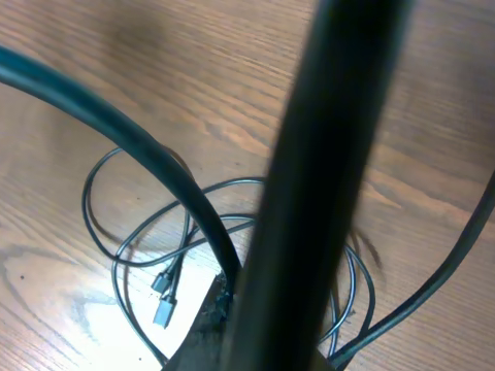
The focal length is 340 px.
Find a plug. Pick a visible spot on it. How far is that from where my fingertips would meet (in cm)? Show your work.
Where the fingertips would meet: at (232, 306), depth ~ 9.5 cm
Plug: at (168, 302), depth ~ 33.3 cm
Ahead = object depth - fingertip depth = 33.3 - 9.5 = 23.8 cm
Right of the fingertips ~ -6.4 cm
Down from the fingertips ~ 8.3 cm
Total distance = sqrt(ahead**2 + right**2 + down**2) = sqrt(23.8**2 + (-6.4)**2 + 8.3**2) = 26.0 cm
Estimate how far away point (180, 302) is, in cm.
33.5
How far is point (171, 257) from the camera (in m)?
0.341
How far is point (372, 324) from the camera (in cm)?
30.1
